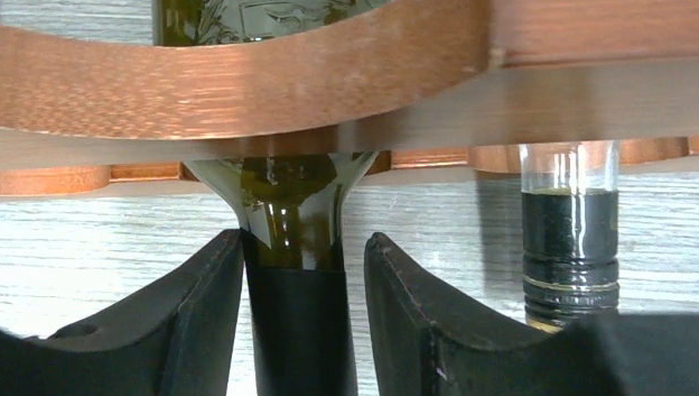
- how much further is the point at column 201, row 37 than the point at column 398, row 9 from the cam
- roughly 57mm
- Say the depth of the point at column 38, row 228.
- roughly 198mm
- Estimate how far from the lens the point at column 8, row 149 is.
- roughly 71mm
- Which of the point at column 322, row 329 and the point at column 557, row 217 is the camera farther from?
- the point at column 557, row 217
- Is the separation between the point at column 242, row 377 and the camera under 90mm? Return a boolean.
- false
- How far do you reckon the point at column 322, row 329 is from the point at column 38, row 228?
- roughly 145mm
